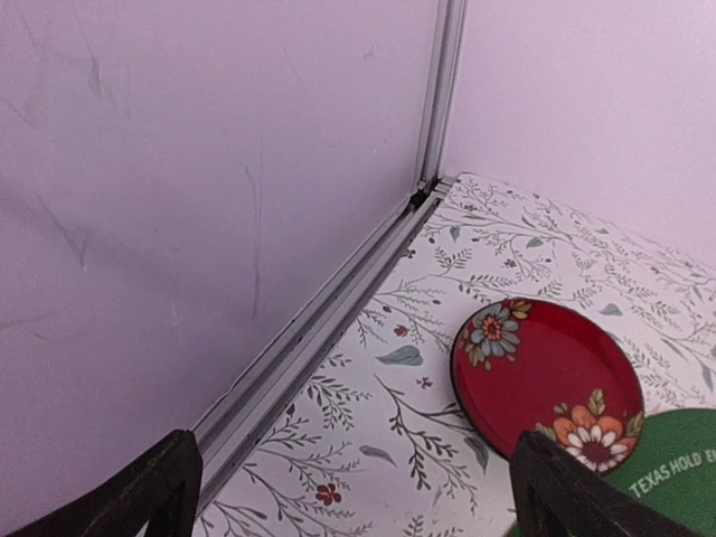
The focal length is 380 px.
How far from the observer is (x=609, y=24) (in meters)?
0.327

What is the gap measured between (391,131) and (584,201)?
0.966 ft

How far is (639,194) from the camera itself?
0.416m

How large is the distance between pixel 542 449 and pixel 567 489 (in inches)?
0.60

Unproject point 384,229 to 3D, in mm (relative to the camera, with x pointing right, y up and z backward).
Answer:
(33, 39, -435)

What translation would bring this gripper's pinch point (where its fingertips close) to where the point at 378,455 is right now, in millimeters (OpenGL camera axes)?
(14, -63, -114)

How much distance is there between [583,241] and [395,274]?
25.6 centimetres

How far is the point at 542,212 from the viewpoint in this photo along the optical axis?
455mm

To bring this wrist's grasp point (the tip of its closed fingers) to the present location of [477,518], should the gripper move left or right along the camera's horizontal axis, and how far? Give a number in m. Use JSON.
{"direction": "right", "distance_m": 0.069}

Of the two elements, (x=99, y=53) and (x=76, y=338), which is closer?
(x=99, y=53)

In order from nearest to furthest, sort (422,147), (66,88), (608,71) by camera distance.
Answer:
(66,88)
(608,71)
(422,147)

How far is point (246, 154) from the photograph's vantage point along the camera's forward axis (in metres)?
0.219

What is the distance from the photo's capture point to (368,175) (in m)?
0.390

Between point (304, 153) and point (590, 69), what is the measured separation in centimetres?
38.0

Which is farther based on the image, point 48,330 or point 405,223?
point 405,223

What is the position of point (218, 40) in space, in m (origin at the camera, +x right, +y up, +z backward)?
(-0.069, 0.113, -0.163)

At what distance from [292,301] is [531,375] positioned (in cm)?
20.6

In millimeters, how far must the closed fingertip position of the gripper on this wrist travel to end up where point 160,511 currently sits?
55

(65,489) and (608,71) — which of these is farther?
(608,71)

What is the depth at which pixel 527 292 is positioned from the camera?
330 millimetres

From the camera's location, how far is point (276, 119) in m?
0.231

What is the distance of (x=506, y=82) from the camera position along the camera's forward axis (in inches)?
17.08

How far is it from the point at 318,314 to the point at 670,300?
39.5 cm

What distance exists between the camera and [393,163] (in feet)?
1.452

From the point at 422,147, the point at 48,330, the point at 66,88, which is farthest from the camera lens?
the point at 422,147

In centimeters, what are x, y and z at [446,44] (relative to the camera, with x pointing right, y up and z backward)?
(11.7, 28.1, -42.3)

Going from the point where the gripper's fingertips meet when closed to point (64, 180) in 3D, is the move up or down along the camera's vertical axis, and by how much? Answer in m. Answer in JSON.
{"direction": "up", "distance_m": 0.085}
